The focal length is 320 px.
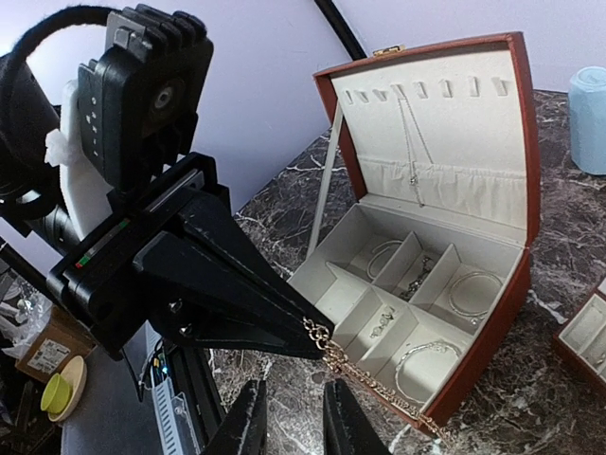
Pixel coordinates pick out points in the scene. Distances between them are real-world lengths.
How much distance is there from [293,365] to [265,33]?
72.7 cm

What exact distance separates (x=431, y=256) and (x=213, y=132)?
57.6cm

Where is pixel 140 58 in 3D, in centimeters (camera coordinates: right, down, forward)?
(-3.6, -4.0, 6.4)

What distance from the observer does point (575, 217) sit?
26.1 cm

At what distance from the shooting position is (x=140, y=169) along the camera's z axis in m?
0.093

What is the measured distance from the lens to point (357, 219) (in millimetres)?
414

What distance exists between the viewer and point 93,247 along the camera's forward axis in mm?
110

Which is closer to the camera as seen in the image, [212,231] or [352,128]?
[212,231]

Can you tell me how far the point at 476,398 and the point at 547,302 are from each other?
111 millimetres

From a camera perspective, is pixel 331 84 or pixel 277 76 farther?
pixel 277 76

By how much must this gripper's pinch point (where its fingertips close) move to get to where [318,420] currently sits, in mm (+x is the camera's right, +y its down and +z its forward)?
(25, 146, 202)

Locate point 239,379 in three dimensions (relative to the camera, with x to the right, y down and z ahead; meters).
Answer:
(-0.073, 0.200, 0.395)

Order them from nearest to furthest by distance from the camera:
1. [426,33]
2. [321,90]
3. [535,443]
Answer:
[535,443], [321,90], [426,33]

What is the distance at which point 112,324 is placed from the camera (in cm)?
11.3

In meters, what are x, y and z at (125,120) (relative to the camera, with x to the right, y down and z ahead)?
(-0.043, -0.027, 0.072)

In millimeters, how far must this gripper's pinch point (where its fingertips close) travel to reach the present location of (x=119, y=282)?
74

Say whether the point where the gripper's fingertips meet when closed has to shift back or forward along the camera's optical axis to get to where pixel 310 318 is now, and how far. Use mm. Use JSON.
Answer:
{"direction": "forward", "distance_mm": 28}

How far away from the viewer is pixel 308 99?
0.804 metres

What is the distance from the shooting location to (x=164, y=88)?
77 millimetres

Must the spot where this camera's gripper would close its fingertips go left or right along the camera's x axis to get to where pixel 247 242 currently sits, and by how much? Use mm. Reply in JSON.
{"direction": "left", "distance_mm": 19}

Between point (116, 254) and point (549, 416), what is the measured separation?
30.8cm

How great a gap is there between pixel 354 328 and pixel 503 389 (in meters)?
0.169

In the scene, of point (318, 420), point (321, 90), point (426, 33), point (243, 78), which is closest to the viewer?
point (318, 420)

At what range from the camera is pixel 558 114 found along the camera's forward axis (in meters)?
0.361

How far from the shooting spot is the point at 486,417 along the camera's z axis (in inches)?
8.08

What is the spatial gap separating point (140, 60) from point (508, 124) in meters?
0.254
